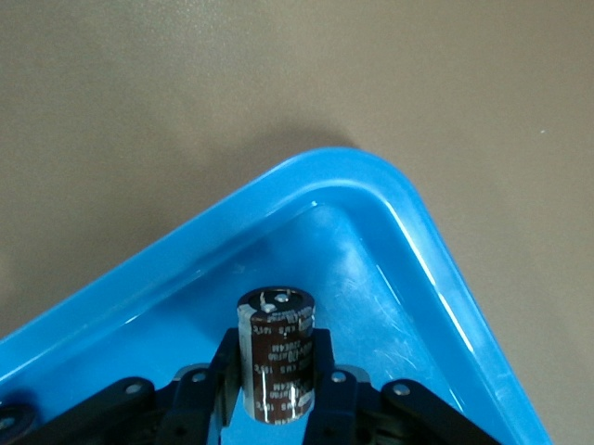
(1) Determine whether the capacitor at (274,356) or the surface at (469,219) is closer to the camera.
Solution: capacitor at (274,356)
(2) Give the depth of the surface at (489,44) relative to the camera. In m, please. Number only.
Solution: 0.151
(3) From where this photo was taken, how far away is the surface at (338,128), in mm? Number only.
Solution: 153
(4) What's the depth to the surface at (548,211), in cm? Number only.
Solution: 16.8
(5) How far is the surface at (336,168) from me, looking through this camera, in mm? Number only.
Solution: 124
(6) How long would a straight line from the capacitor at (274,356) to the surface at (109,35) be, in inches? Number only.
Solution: 5.5
